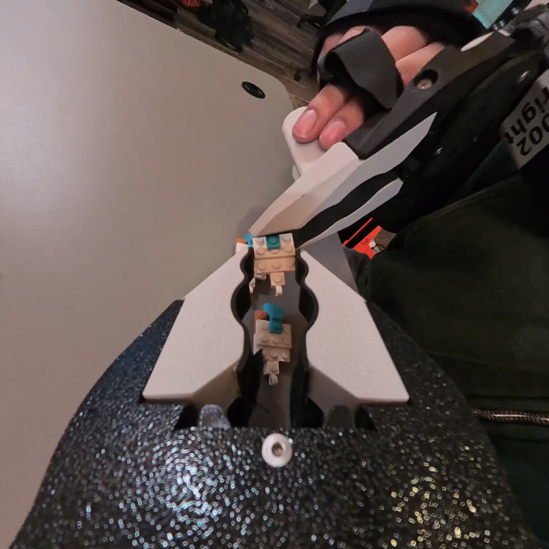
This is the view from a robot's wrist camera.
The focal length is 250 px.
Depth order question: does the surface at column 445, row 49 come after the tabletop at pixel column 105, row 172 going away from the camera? No
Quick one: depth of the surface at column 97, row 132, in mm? 192 mm
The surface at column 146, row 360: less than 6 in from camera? Yes
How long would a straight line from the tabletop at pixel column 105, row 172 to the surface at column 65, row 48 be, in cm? 15 cm
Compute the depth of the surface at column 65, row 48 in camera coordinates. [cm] 22 cm
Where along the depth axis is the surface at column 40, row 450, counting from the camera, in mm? 99 mm
